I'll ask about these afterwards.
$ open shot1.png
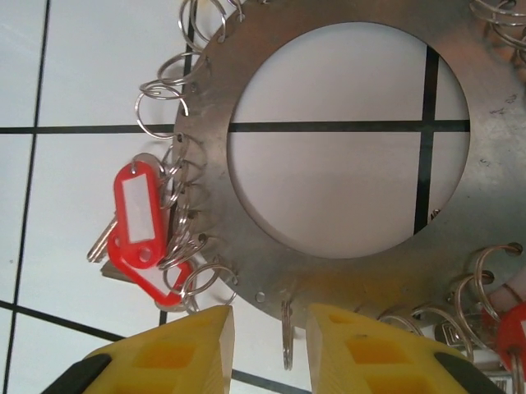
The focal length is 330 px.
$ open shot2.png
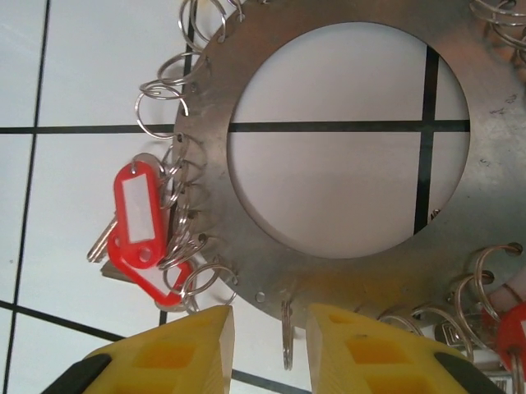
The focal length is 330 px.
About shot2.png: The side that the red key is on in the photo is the left.
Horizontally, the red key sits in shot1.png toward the left.
